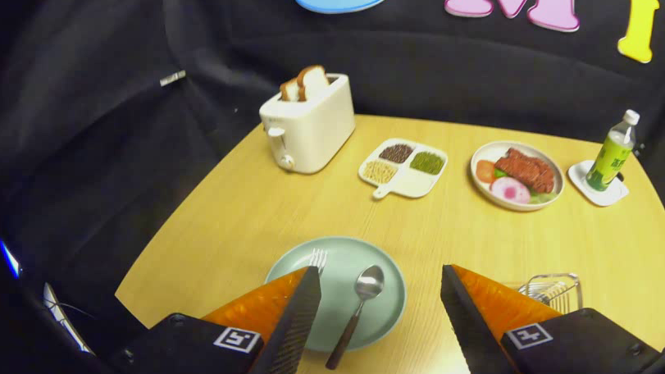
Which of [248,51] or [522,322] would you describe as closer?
[522,322]

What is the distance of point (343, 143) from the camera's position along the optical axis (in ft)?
2.178

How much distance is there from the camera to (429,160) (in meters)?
0.545

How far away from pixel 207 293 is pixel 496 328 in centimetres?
45.5

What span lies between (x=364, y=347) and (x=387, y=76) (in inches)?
27.17

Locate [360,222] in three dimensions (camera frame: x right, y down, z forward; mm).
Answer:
(48, 72, 469)

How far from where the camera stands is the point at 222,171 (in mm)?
692

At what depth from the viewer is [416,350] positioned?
0.277 meters

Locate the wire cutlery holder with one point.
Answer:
[553, 289]

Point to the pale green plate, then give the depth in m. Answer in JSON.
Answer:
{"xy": [389, 316], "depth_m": 0.318}

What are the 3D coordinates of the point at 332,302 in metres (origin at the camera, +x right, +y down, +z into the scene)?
(-0.007, 0.190, 0.356)

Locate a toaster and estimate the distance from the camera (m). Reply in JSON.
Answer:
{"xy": [307, 123], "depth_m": 0.505}

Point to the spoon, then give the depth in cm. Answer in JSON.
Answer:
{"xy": [356, 311], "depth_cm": 33.6}

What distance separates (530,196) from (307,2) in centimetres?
74.2

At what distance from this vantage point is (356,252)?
1.354 feet

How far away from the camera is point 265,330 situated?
0.292 ft

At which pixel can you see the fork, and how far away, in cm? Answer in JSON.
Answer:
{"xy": [317, 260], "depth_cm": 41.3}

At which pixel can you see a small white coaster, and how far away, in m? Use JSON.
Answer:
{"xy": [604, 197], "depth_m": 0.337}

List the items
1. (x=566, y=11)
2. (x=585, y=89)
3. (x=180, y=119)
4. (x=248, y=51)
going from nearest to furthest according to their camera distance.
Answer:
(x=566, y=11) < (x=585, y=89) < (x=248, y=51) < (x=180, y=119)

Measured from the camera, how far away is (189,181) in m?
0.991

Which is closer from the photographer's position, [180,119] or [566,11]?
[566,11]

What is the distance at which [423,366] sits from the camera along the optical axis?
257 mm

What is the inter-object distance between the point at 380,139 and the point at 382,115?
5.04 inches
